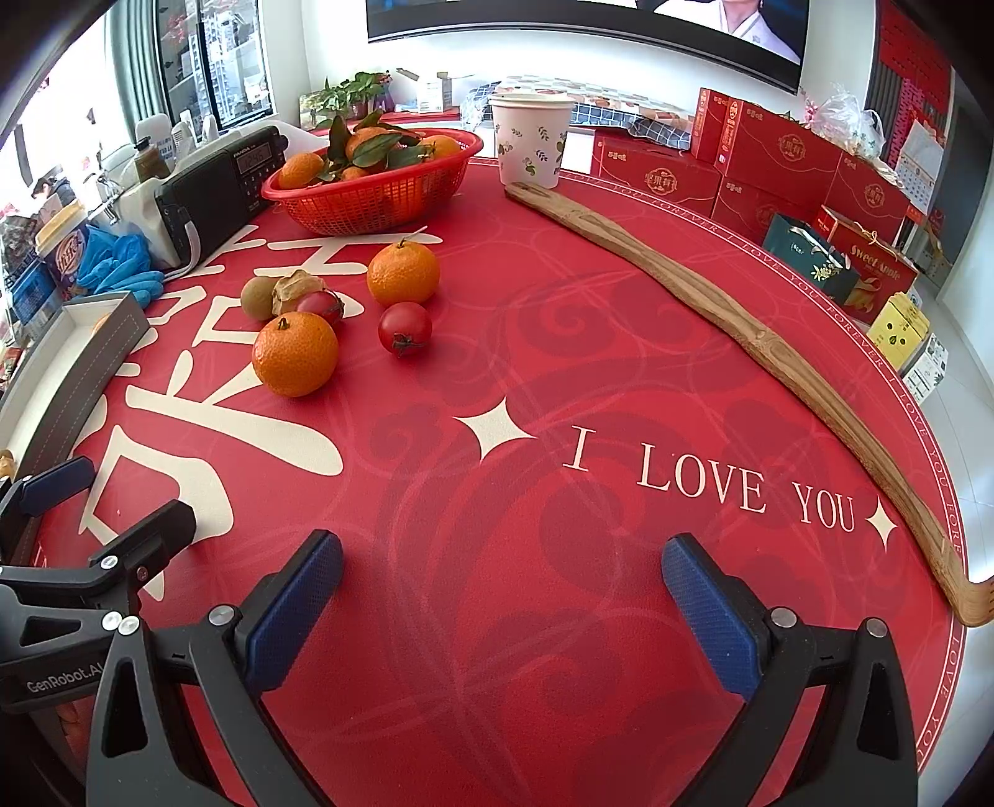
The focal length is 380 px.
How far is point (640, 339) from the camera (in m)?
0.172
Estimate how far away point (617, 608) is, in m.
0.103
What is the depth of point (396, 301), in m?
0.170
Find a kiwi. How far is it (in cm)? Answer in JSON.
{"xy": [256, 295], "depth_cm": 16.7}
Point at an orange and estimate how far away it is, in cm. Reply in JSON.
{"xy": [295, 354], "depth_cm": 13.3}
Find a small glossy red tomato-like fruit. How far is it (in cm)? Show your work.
Position in the image: (405, 323)
Endpoints: (379, 338), (429, 316)
Size in pixels = √((429 − 379)² + (338 − 316)²) = 55 px
Physical size ≈ 2.2 cm
Depth = focal length × physical size / size in pixels = 380 × 2.2 / 55 = 15.2 cm
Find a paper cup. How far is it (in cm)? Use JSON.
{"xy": [529, 121], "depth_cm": 22.9}
